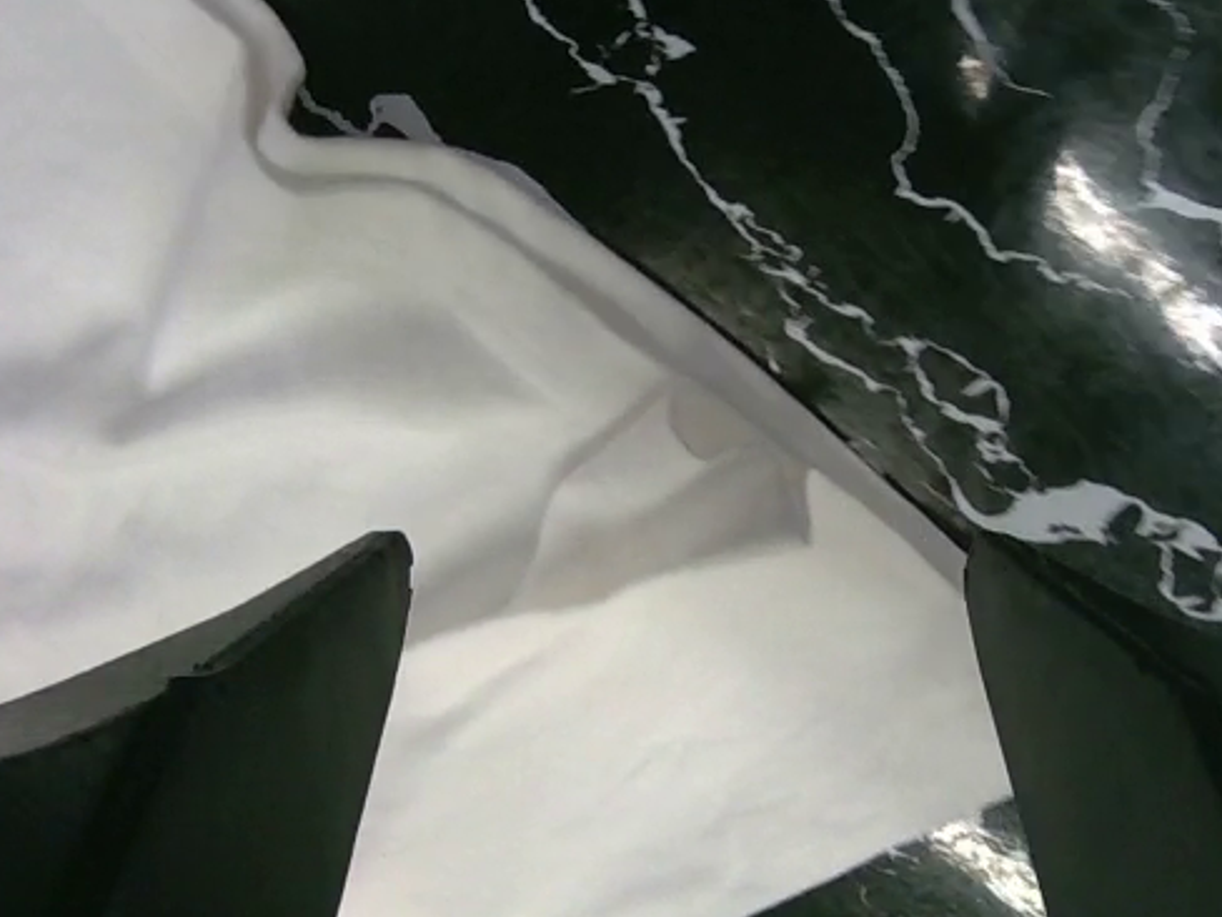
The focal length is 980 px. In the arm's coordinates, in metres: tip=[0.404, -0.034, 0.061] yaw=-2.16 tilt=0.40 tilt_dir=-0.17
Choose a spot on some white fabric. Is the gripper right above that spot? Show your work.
White fabric: at (199, 344)
Where the gripper would land: (733, 399)
Error right in the image ~ -0.113 m
Error up in the image ~ 0.006 m
Image right, in the arm's axes = (cos(yaw), sin(yaw)) = (cos(-2.16), sin(-2.16)) = (-0.556, -0.831)
Image up, in the arm's axes = (-sin(yaw), cos(yaw)) = (0.831, -0.556)
Move = error right * image right + error up * image up = -0.113 * (-0.556, -0.831) + 0.006 * (0.831, -0.556) = (0.068, 0.091) m
Goal = tip + move = (0.404, -0.034) + (0.068, 0.091) = (0.472, 0.057) m
Length of the move = sqrt(0.068**2 + 0.091**2) = 0.114 m
Lined up (within 0.02 m)? 0.114 >= 0.02, so no
